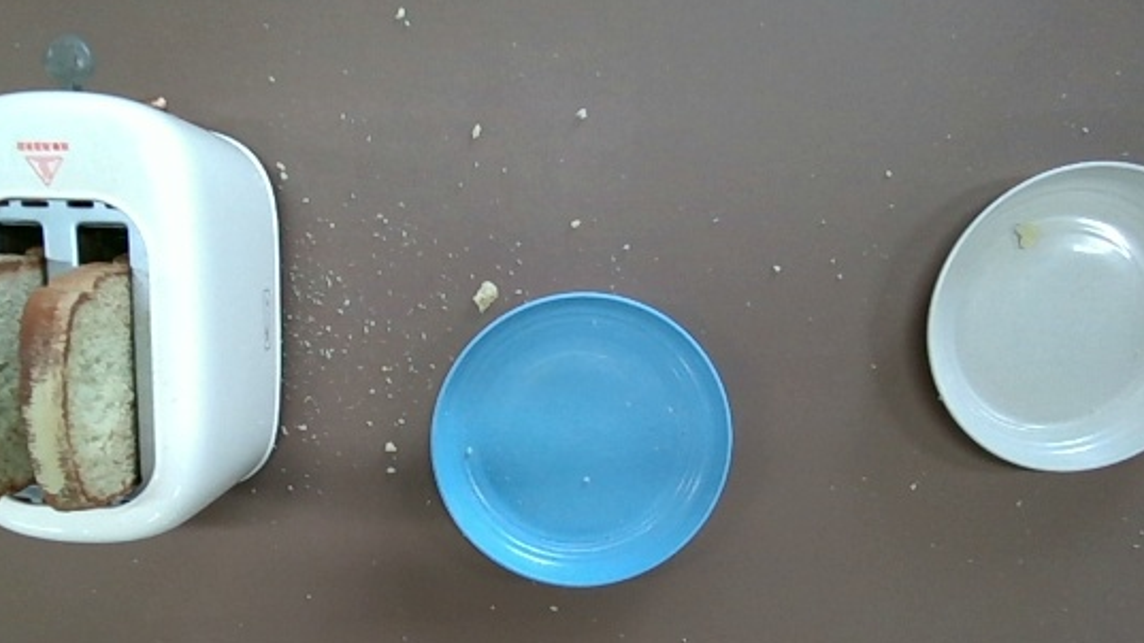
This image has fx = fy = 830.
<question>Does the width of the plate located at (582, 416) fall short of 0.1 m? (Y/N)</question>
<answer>N</answer>
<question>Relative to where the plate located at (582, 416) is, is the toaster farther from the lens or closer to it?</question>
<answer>Closer</answer>
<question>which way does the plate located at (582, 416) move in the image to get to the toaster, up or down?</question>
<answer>Up</answer>
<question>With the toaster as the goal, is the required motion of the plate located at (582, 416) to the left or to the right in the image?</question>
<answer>Left</answer>
